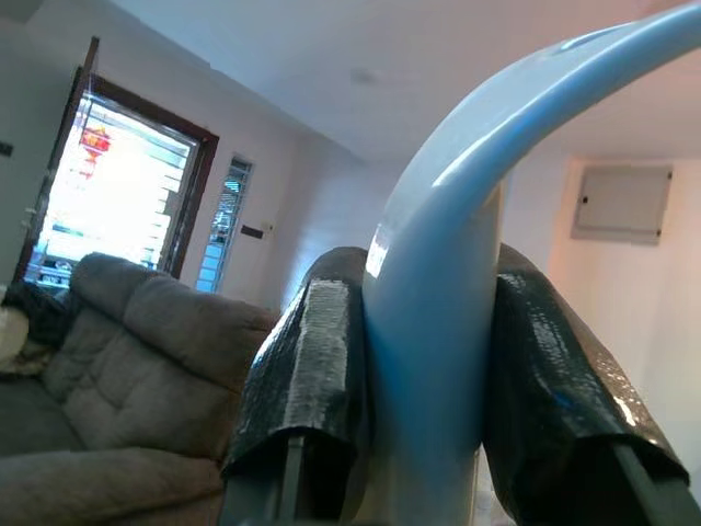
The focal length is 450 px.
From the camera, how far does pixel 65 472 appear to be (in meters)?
0.88

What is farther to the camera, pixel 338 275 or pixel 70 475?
pixel 70 475

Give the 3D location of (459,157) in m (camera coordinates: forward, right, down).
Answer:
(0.062, 0.015, -0.014)

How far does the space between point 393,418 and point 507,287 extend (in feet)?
0.09

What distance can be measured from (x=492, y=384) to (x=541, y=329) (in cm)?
1.2

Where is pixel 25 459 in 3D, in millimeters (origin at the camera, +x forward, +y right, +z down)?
(909, -665, 417)

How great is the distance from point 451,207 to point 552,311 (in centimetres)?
2.2

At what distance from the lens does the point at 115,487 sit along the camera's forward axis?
880 millimetres

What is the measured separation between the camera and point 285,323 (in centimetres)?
6.7

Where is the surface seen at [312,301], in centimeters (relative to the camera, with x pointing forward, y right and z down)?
(6.9, -0.6, 0.7)

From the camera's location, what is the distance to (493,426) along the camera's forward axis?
0.07 m

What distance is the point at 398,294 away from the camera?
6.5 cm

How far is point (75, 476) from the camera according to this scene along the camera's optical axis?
2.872 feet

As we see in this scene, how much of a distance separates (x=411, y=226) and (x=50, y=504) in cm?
105.3

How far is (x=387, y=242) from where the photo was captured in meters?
0.07

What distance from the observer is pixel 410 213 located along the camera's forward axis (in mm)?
64

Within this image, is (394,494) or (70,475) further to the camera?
(70,475)

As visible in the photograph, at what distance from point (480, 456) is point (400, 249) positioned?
48mm

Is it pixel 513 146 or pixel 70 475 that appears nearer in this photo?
pixel 513 146

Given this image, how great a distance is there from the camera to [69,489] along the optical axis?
2.788 ft
